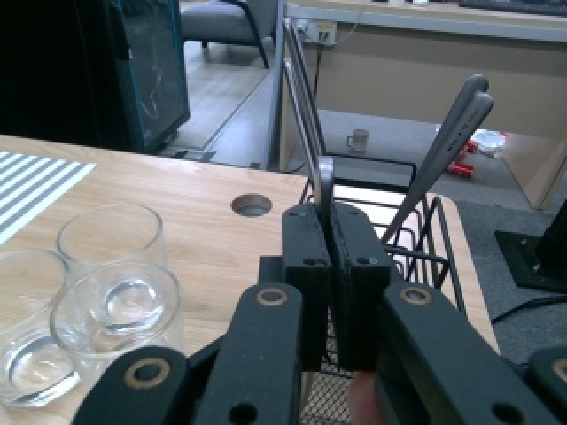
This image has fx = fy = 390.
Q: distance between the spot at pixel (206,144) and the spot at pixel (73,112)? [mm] Straight line: 729 mm.
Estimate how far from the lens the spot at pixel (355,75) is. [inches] The spot at pixel (355,75) sits about 59.7 in away.
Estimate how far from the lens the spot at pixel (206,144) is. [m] That's 2.057 m.
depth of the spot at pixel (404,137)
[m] Close to 2.228 m.
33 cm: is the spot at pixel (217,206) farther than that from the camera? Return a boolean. true
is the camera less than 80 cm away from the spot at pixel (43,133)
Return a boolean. false
